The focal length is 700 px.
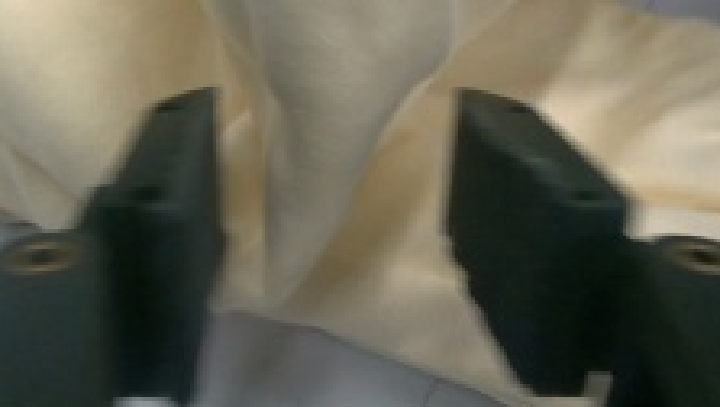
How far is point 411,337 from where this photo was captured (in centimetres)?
14.4

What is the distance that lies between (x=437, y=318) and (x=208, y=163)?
0.217ft

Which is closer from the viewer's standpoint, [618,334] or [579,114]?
[618,334]

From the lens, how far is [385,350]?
5.83 inches

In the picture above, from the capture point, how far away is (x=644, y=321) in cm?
7.4

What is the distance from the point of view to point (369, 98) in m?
0.095

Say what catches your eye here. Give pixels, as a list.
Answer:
- garment (330, 24)

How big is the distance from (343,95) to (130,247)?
3.4cm

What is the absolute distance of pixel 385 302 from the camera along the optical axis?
14.3 cm

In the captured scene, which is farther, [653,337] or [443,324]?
[443,324]

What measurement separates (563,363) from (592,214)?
0.057ft

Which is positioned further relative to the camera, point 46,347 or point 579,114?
point 579,114

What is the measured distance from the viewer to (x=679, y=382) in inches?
2.51

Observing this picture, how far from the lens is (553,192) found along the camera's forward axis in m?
0.081

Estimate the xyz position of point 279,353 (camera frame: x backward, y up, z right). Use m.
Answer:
(-0.147, -0.032, -0.017)

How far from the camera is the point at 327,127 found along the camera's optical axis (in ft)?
0.313

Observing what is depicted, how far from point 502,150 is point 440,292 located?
0.054m

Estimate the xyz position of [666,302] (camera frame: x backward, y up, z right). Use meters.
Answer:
(-0.071, -0.010, 0.030)
